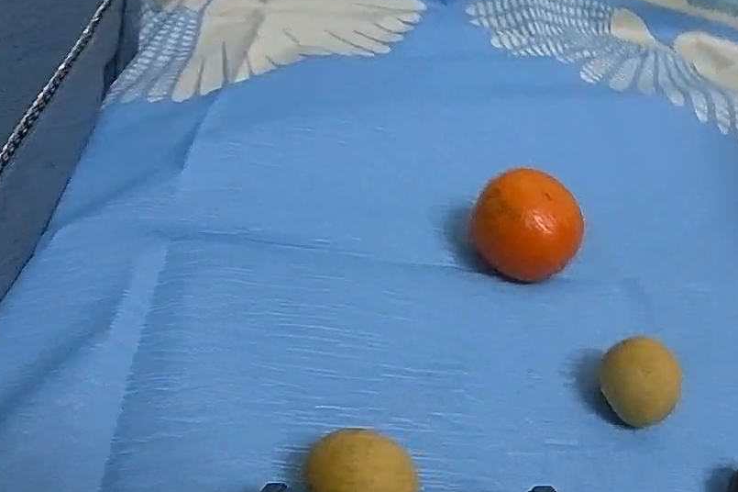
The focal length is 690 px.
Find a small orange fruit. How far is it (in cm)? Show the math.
Pixel: (526, 225)
Opposite edges: (486, 185), (566, 265)
Size in pixels = √((566 - 486)² + (265 - 185)²) = 113 px
Real size ≈ 3.8 cm
Distance = focal length × real size / size in pixels = 690 × 3.8 / 113 = 23.2 cm
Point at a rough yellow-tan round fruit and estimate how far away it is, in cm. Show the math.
Pixel: (358, 474)
Opposite edges: (307, 485), (418, 485)
Size in pixels = 418 - 307 = 111 px
Real size ≈ 2.7 cm
Distance = focal length × real size / size in pixels = 690 × 2.7 / 111 = 16.8 cm
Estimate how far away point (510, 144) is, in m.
0.288
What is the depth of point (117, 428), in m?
0.181
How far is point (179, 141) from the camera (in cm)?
26.3
